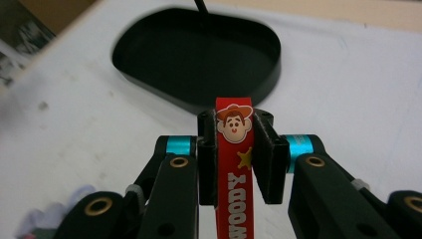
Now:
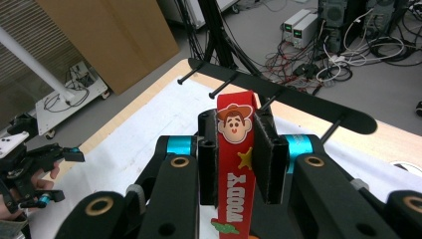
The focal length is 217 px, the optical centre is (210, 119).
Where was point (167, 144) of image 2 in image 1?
on the gripper
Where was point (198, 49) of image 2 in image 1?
out of view
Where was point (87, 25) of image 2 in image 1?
out of view
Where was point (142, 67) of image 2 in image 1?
hidden
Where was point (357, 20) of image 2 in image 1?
out of view
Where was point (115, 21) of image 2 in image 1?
out of view
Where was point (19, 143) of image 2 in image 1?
out of view
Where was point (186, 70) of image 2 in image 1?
out of view
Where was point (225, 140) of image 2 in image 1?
moved
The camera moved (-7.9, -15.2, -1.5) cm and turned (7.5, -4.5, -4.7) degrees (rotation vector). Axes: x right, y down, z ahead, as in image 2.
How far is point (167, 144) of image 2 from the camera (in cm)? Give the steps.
Same point in image 1: it moves with the camera, so can't triangulate
Depth ≈ 8.3 cm
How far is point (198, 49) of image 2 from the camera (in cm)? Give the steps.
Same point in image 1: out of view, so can't triangulate
Depth ≈ 130.4 cm
